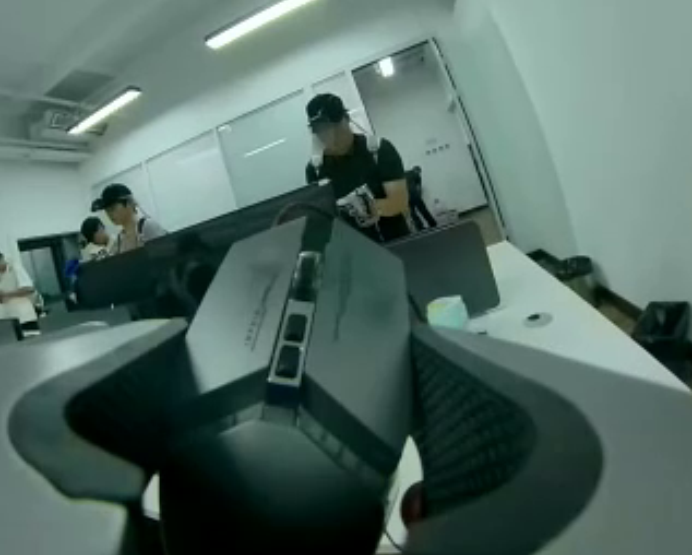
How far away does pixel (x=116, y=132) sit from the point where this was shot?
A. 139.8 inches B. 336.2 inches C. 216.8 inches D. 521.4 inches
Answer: A
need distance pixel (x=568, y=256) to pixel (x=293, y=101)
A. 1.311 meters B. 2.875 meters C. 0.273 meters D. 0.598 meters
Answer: B
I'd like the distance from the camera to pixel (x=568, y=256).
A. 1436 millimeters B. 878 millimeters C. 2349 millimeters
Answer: C
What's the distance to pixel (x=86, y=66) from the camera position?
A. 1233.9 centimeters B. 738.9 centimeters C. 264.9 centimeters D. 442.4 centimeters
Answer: C
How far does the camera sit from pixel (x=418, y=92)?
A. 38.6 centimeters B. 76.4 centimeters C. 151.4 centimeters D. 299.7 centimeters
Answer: D
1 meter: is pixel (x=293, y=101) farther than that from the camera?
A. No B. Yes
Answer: B
